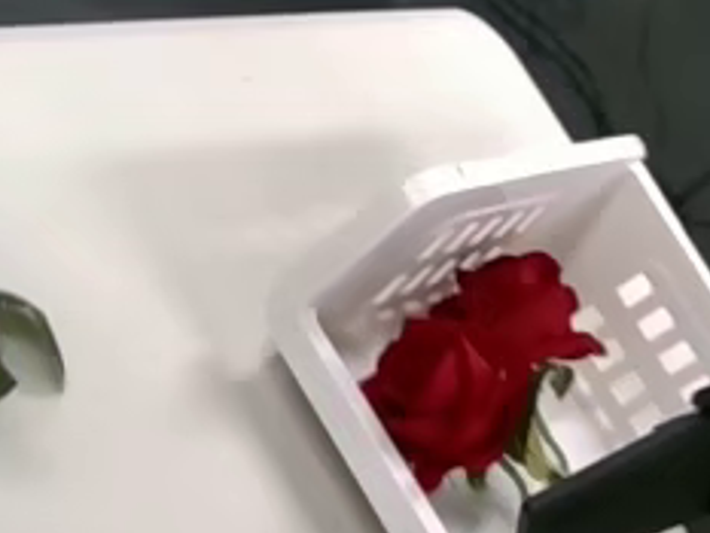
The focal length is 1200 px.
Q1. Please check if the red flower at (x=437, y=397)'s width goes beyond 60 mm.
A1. Yes

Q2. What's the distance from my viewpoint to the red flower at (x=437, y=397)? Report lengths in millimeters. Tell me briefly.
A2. About 567 mm from the camera.

